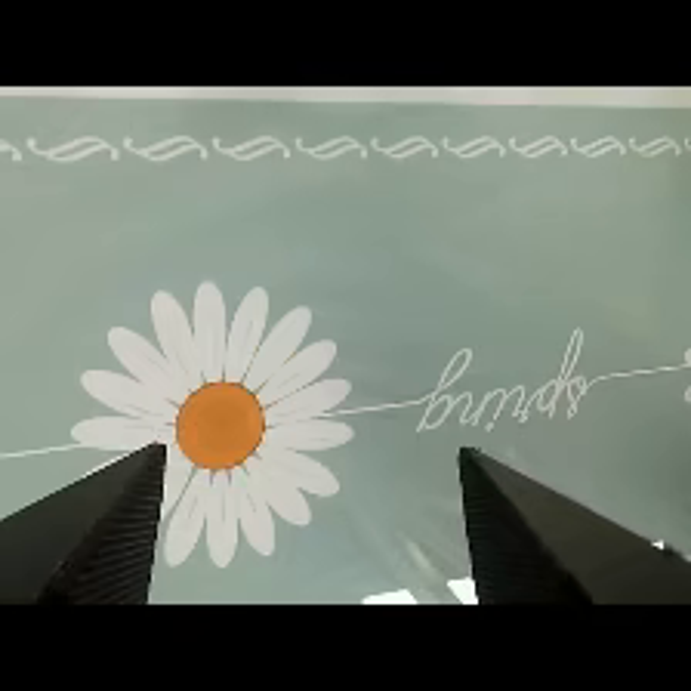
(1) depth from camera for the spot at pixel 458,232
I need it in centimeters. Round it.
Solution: The camera is 34 centimetres from the spot at pixel 458,232.
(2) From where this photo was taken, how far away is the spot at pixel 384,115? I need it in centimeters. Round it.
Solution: 32 centimetres or so.
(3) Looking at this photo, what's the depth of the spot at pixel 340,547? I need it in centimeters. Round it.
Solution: Estimated at 34 centimetres.
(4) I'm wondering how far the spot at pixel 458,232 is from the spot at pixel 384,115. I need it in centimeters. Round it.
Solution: Somewhere around 6 centimetres.
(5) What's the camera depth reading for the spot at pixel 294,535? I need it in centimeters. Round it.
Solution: Its depth is about 33 centimetres.
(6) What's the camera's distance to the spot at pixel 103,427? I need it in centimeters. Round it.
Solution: The camera is 30 centimetres from the spot at pixel 103,427.
